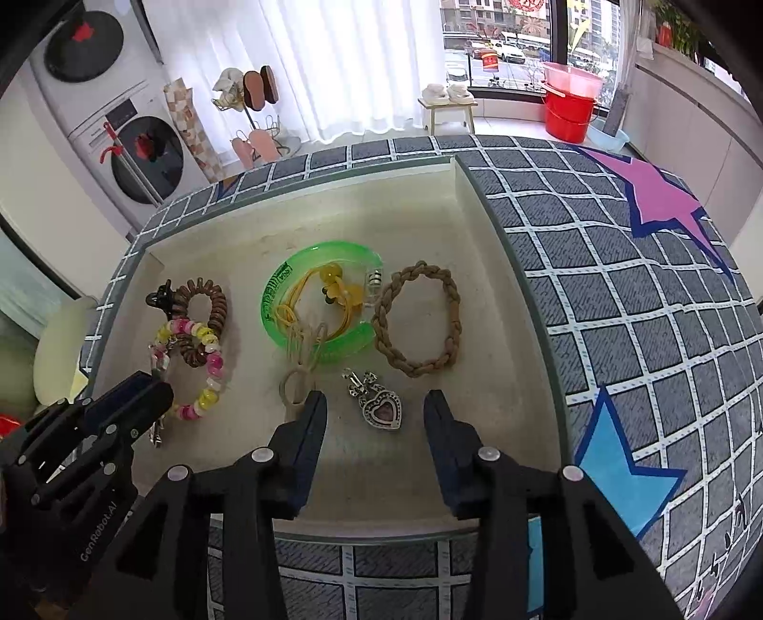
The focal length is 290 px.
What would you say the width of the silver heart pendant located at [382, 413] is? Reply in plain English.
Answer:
The width of the silver heart pendant located at [382, 413] is 1.7cm.
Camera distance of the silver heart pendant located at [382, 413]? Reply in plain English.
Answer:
From the viewpoint of this photo, the silver heart pendant located at [382, 413] is 13.1cm away.
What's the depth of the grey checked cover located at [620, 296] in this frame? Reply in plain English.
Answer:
The distance from the camera to the grey checked cover located at [620, 296] is 13.7cm.
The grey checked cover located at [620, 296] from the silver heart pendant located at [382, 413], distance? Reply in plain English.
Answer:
The distance of the grey checked cover located at [620, 296] from the silver heart pendant located at [382, 413] is about 16.5cm.
